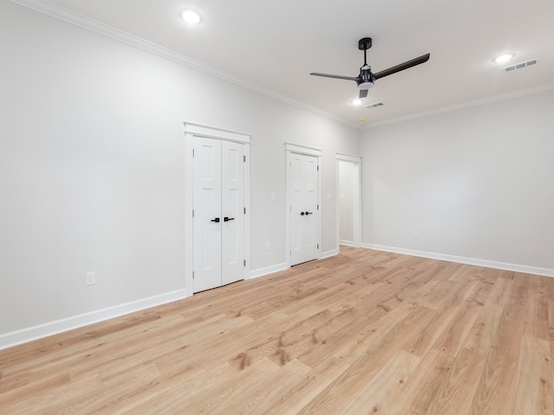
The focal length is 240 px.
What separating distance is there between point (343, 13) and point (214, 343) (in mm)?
3363

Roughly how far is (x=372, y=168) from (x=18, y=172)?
625 cm

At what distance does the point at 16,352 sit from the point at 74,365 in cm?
63

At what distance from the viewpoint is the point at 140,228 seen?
9.12ft

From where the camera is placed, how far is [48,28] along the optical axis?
2248 mm

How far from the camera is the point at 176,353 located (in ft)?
6.59

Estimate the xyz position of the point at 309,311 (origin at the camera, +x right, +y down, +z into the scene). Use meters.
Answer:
(0.36, 1.19, 2.78)

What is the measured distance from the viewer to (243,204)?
376 cm

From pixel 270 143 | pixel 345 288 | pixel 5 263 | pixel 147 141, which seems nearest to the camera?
pixel 5 263

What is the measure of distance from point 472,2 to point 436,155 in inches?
132

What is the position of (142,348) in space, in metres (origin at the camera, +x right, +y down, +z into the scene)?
(-1.17, 1.22, 2.07)

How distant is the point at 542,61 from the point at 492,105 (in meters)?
1.22

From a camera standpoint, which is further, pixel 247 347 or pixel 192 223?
pixel 192 223

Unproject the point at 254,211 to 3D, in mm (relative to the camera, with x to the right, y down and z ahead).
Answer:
(-368, 72, 3929)

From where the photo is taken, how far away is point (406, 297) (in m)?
3.21

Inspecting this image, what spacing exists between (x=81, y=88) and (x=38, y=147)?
2.40 feet

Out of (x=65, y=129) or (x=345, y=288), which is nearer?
(x=65, y=129)

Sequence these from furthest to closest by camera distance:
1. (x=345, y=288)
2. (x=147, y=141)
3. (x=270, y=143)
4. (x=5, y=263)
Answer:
(x=270, y=143)
(x=345, y=288)
(x=147, y=141)
(x=5, y=263)

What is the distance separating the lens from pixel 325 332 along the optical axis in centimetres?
236

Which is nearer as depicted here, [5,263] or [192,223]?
[5,263]

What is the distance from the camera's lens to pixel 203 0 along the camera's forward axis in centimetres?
222

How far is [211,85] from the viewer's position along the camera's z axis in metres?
3.42

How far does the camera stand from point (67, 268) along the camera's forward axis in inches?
92.0
